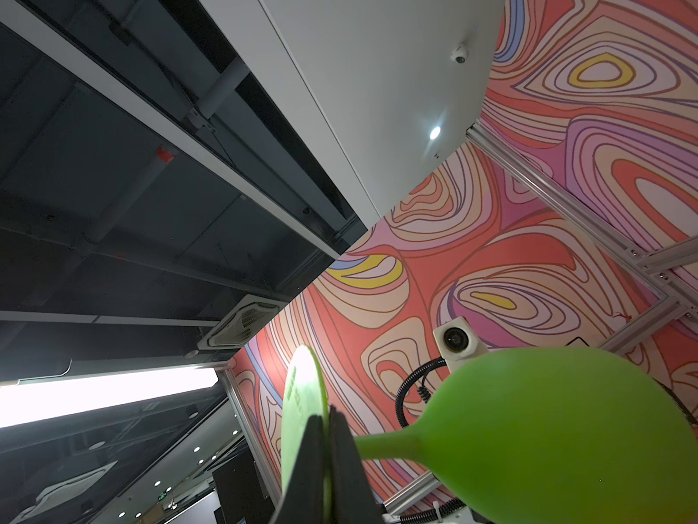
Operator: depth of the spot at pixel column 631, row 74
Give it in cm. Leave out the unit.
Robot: 47.9
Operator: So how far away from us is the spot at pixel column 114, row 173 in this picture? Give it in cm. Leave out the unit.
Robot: 190.6
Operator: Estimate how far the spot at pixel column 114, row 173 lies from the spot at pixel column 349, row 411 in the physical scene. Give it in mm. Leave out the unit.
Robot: 2191
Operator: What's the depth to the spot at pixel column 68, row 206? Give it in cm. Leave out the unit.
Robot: 188.6
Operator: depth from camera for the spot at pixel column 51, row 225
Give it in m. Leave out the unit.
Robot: 1.898
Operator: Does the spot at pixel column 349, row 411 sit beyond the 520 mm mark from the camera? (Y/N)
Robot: Y
